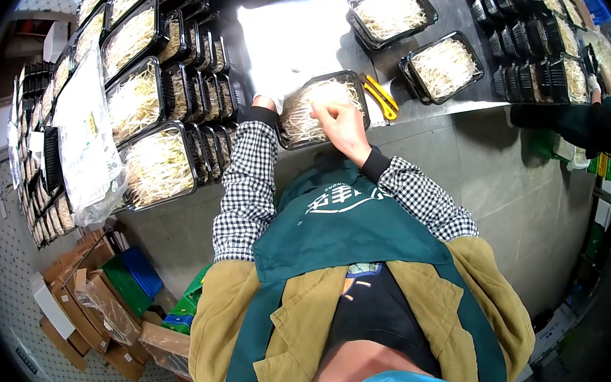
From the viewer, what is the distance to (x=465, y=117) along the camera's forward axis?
3.926 ft

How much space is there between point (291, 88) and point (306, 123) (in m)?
0.084

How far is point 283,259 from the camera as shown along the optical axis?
25.5cm

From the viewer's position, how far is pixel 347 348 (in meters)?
0.158

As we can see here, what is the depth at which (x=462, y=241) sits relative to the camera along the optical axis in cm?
25.9

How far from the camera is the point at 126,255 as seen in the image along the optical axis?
1816mm

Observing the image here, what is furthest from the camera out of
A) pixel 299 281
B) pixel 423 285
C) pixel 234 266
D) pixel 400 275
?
pixel 234 266

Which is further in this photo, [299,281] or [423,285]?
[299,281]

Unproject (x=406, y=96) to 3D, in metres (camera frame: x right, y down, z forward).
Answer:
(0.264, -0.247, 0.509)

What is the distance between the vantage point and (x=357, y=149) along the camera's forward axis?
344 mm

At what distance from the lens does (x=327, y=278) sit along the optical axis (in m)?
0.205

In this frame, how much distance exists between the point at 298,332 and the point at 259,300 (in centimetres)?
6.7

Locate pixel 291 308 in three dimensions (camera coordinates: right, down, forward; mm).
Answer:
(-13, 107, 183)

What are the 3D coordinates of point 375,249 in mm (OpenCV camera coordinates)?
(74, 62, 223)

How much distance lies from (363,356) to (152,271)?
2.479 metres

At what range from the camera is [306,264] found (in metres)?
0.231

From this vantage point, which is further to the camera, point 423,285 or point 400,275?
point 400,275

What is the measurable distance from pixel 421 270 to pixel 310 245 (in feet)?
0.419

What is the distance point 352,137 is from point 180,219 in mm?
1665

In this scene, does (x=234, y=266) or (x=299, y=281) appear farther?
(x=234, y=266)

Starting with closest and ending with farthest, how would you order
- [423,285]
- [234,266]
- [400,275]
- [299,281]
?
[423,285] → [400,275] → [299,281] → [234,266]

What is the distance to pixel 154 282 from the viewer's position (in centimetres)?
181.5

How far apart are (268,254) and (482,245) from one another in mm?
304
